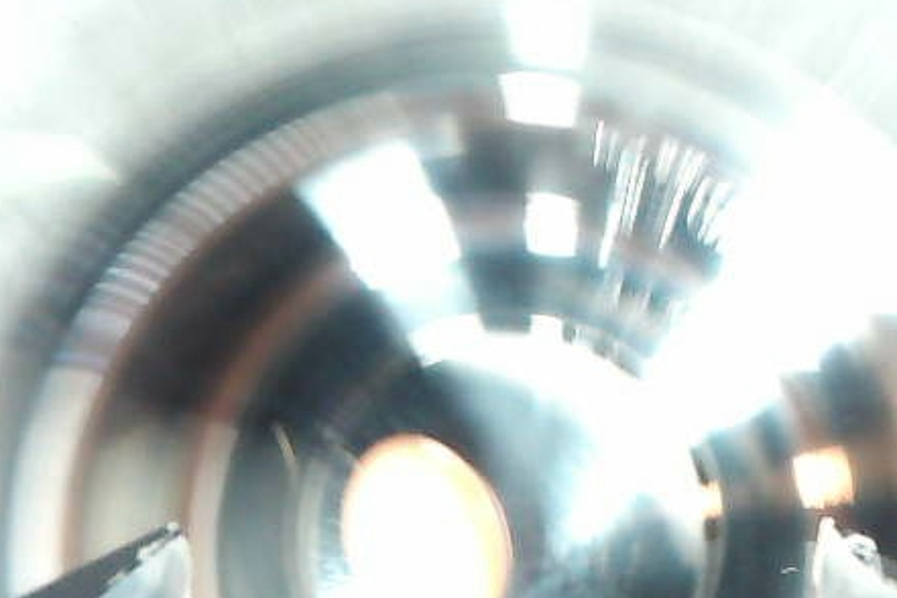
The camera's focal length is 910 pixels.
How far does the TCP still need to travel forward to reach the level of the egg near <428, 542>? 14.5 centimetres
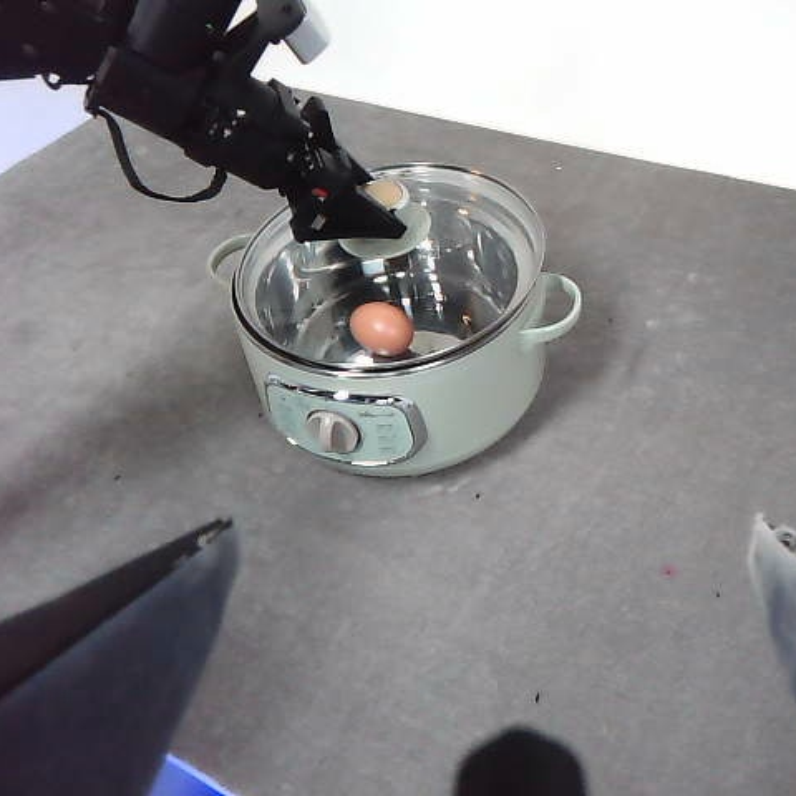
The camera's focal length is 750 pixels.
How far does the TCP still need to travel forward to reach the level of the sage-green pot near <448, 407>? 38.2 centimetres
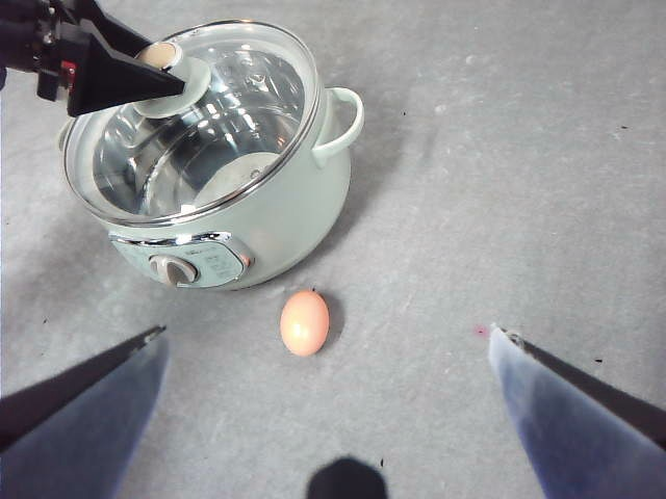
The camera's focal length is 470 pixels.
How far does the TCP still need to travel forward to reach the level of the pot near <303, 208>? 27.2 centimetres
